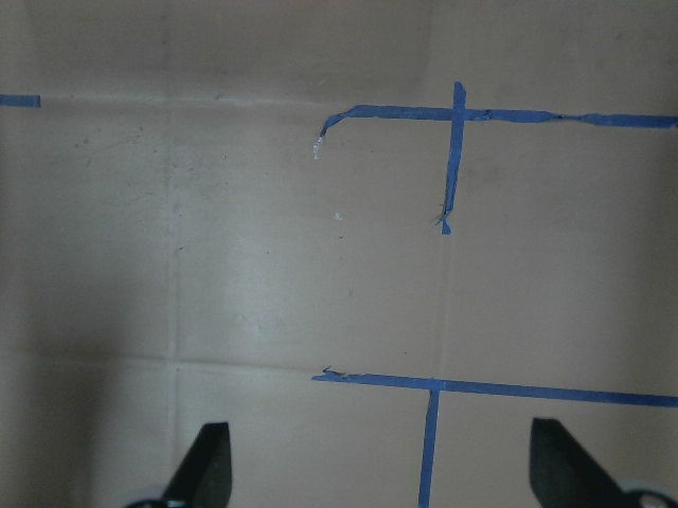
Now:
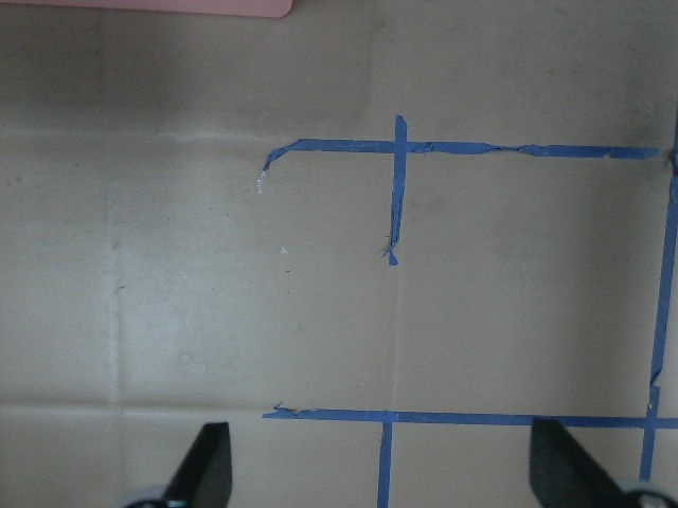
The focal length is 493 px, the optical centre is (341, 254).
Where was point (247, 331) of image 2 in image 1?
[299, 295]
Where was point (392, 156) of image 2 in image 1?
[450, 123]
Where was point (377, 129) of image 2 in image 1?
[435, 96]
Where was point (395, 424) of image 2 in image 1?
[442, 393]
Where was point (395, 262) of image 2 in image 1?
[448, 231]
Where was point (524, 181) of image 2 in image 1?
[585, 151]
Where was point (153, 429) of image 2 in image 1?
[206, 385]
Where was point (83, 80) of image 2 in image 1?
[148, 46]
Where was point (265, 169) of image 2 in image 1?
[321, 135]
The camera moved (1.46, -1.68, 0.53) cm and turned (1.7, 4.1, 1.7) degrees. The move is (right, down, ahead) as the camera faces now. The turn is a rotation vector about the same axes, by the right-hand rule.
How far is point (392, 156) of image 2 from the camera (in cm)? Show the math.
Match in image 1: (450, 123)
Lens distortion: small
Without the rotation = (450, 123) rotated by (-1.7, -4.1, -1.7) degrees = (409, 138)
Shift in y = 138 - 156 = -18 px
Pixels from centre = 138 - 254 = -116 px
Depth = (focal length * move down - pixels from centre * move ahead) / shift = (493 * (-1.68) - (-116) * 0.53) / (-18) = (-828.24 - (-61.48)) / (-18) = -766.76 / (-18) = 42.6 cm
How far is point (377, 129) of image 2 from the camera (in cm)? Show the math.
Match in image 1: (435, 96)
Lens distortion: small
Without the rotation = (435, 96) rotated by (-1.7, -4.1, -1.7) degrees = (394, 111)
Shift in y = 111 - 129 = -18 px
Pixels from centre = 111 - 254 = -143 px
Depth = (focal length * move down - pixels from centre * move ahead) / shift = (493 * (-1.68) - (-143) * 0.53) / (-18) = (-828.24 - (-75.79)) / (-18) = -752.45 / (-18) = 41.8 cm
